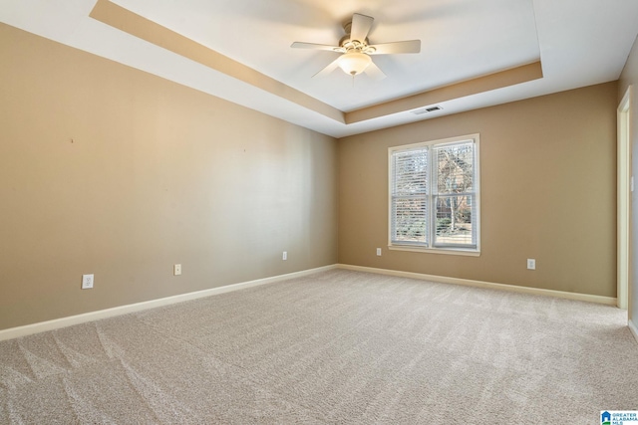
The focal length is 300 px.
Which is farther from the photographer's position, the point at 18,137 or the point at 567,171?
the point at 567,171

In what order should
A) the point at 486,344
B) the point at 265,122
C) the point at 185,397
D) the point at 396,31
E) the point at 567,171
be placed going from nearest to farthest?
1. the point at 185,397
2. the point at 486,344
3. the point at 396,31
4. the point at 567,171
5. the point at 265,122

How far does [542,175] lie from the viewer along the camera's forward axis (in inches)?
148

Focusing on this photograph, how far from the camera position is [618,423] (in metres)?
1.42

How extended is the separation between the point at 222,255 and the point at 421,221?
10.0 feet

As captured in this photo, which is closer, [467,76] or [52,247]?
[52,247]

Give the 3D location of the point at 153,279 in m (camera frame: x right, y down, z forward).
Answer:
(-1.78, 0.72, 3.24)

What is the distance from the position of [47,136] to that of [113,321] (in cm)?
171

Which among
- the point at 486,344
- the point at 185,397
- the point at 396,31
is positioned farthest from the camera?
the point at 396,31

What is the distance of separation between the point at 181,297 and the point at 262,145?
230 centimetres

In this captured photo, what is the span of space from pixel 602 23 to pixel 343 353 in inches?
126

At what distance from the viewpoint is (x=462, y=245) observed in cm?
441

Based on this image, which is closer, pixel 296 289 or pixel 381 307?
pixel 381 307

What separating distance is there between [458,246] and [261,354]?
11.2 ft

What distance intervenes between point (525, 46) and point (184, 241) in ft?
13.6

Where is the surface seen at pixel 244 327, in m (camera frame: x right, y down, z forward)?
(-0.65, 1.01, 2.63)

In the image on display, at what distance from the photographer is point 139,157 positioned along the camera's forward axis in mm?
3145

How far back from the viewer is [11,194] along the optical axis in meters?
2.40

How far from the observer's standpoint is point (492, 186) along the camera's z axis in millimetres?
4133

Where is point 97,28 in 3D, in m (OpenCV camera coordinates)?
(-1.79, -1.49, 2.44)

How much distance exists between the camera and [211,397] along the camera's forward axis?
1.60 metres

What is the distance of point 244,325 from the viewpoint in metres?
2.68

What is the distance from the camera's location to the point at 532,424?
138 cm
